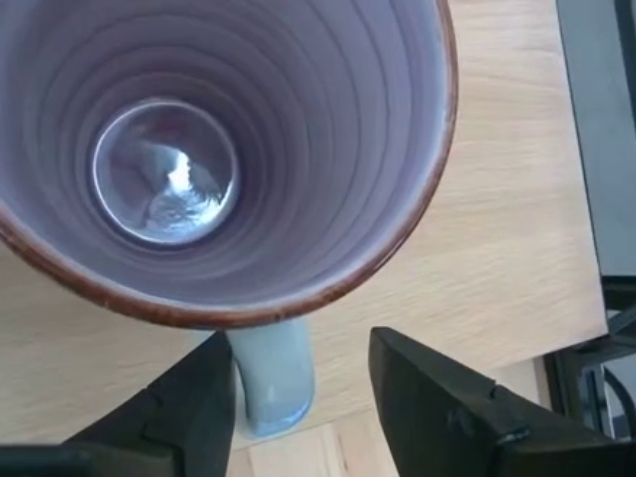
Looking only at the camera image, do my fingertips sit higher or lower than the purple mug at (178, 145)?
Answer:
lower
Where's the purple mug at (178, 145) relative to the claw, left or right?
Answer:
left
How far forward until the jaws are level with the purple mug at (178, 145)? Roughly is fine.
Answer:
5 centimeters
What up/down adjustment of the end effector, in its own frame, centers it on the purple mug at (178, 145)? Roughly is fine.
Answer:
up by 4 centimeters
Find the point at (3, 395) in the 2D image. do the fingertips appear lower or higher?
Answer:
higher
